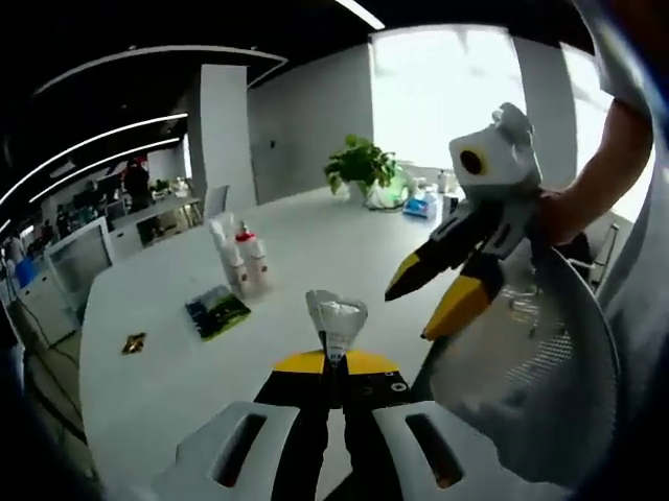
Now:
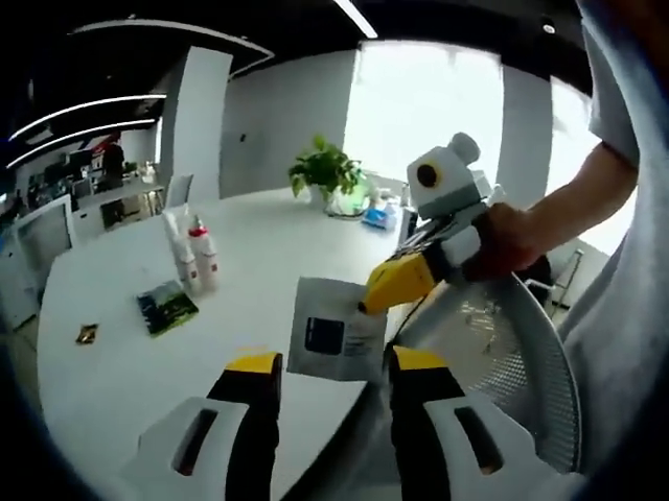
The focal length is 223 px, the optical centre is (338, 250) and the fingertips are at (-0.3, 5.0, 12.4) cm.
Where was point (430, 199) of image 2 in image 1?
[478, 187]
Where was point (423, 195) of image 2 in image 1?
[472, 183]
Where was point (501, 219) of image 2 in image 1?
[542, 201]
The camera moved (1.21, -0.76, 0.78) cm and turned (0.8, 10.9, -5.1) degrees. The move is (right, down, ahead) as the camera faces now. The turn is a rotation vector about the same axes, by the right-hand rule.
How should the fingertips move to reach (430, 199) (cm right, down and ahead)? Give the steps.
Match in image 1: (478, 187)
Lens distortion: too large to triangulate
Depth by eye ≈ 19.5 cm
Right of the camera ≈ 8.7 cm
Down from the camera ≈ -4.8 cm
From the fingertips = (right, down, depth) - fingertips = (8.7, -4.8, 19.5) - (-0.3, 5.0, 12.4) = (9.0, -9.8, 7.1) cm
Between the fingers? no
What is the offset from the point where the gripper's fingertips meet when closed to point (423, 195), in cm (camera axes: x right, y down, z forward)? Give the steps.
Match in image 1: (472, 183)
Lens distortion: too large to triangulate
Depth by eye ≈ 19.8 cm
Right of the camera ≈ 8.2 cm
Down from the camera ≈ -5.2 cm
From the fingertips = (right, down, depth) - fingertips = (8.2, -5.2, 19.8) - (-0.3, 5.0, 12.4) = (8.5, -10.2, 7.4) cm
Between the fingers? no
